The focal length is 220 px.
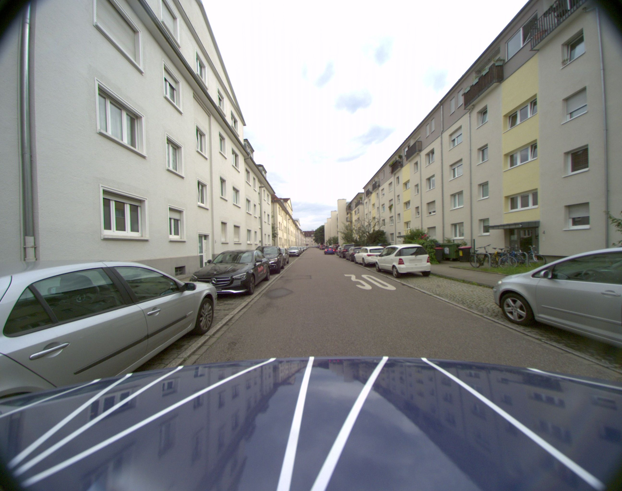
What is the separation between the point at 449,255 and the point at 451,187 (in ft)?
25.9

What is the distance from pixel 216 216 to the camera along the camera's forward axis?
1415cm

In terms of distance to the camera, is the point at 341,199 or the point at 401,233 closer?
the point at 401,233

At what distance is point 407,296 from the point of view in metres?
7.12

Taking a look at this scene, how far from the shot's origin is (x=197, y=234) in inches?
472

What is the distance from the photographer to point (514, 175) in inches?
546

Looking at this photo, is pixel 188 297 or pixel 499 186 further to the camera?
pixel 499 186

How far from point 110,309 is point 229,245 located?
14.6 meters

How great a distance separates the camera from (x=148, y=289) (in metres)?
2.92

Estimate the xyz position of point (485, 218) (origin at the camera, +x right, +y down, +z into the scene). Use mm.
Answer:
(12923, -2237, 16330)

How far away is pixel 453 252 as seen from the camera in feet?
51.3

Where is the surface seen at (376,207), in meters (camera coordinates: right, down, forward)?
(12.84, -8.03, 43.85)

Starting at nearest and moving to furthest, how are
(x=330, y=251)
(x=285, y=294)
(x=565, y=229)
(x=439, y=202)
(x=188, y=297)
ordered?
(x=188, y=297), (x=285, y=294), (x=565, y=229), (x=439, y=202), (x=330, y=251)

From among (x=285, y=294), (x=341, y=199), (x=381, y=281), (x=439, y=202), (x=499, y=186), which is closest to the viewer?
(x=285, y=294)

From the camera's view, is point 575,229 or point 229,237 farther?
point 229,237

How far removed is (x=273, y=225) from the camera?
36580mm

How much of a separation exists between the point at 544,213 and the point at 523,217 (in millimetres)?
1239

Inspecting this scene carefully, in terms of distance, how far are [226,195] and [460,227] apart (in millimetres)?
19936

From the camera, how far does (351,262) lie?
837 inches

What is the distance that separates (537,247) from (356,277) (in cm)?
1131

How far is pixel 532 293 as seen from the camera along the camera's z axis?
12.9 ft

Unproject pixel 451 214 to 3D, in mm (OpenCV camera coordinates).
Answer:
(12913, -3083, 20222)

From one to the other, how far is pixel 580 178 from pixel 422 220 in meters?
15.0
